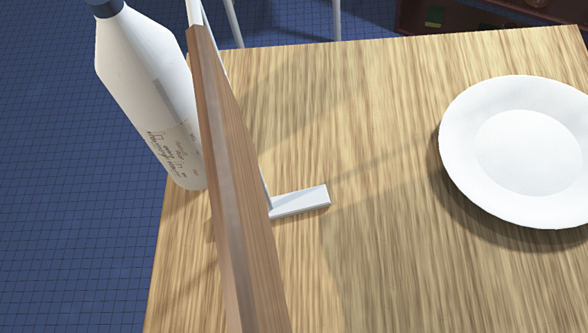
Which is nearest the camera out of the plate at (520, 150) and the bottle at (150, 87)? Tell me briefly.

I'd say the bottle.

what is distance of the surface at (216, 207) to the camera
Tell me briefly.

I'd say 9.0 in.

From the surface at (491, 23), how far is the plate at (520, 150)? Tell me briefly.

I get 54.3 in.

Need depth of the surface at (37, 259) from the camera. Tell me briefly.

Roughly 61.1 in.

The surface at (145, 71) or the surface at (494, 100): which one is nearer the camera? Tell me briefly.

The closer one is the surface at (145, 71).

